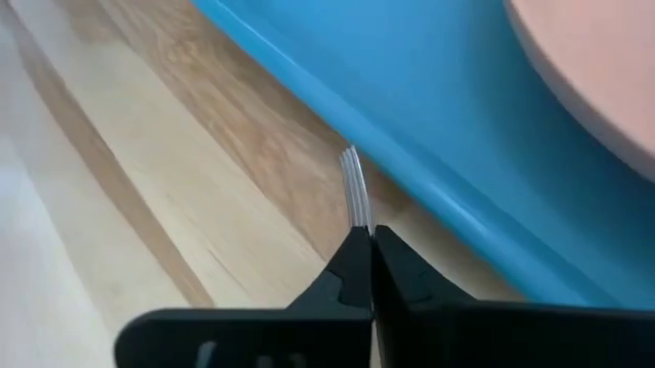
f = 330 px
<question>How far into the scene is pixel (243, 280), counting from the camera?</question>
<answer>~9.9 centimeters</answer>
<question>Relative to the camera, is pixel (237, 76) farther off than pixel (419, 242)? True or false?</question>
<answer>true</answer>
<question>distance from pixel (237, 76) to pixel (71, 172)?</question>
<answer>~7.7 centimeters</answer>
<question>What's the 3D distance pixel (419, 242) to pixel (243, 280)?</question>
<answer>~5.3 centimeters</answer>
<question>Depth to pixel (247, 192), please.</question>
<answer>~10.7 centimeters</answer>
<question>Of pixel (162, 254) and pixel (71, 172), which sits deeper in the scene?</question>
<answer>pixel (71, 172)</answer>
